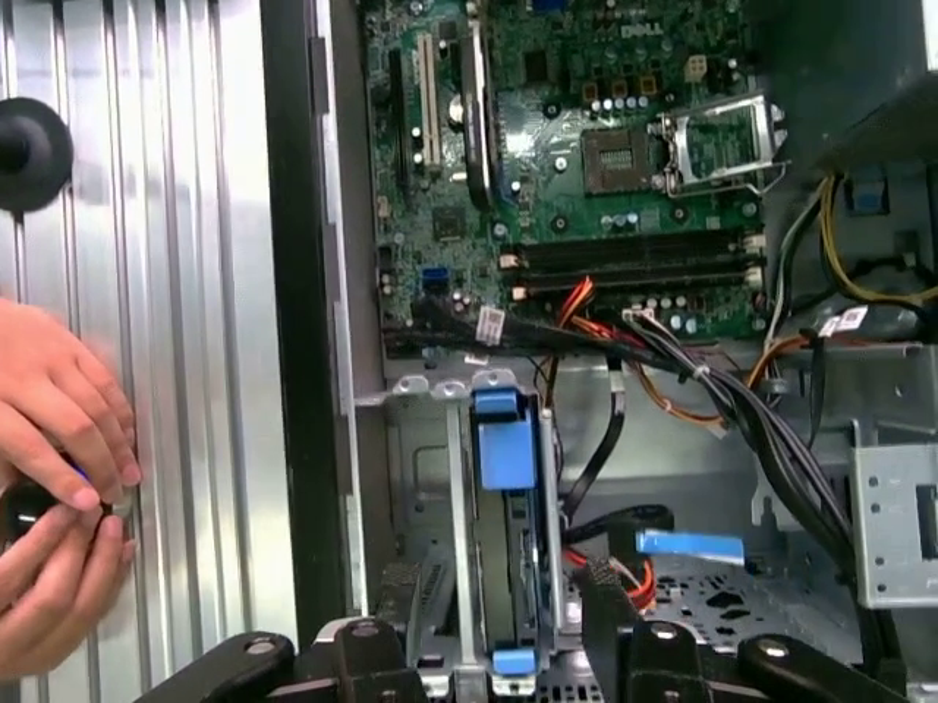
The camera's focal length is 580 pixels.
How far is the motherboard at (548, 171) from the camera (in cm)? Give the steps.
True size ≈ 25.2 cm
Edge pixels: (373, 171), (778, 171)
Apparent size = 778 − 373 = 405 px
Distance = focal length × true size ÷ apparent size = 580 × 25.2 ÷ 405 = 36.1 cm
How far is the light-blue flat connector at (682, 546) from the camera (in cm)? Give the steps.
True size ≈ 3.4 cm
Edge pixels: (634, 542), (744, 552)
Apparent size = √((744 − 634)² + (552 − 542)²) = 110 px
Distance = focal length × true size ÷ apparent size = 580 × 3.4 ÷ 110 = 17.9 cm
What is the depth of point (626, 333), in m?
0.320
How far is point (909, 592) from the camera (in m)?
0.216
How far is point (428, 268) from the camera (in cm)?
37.3
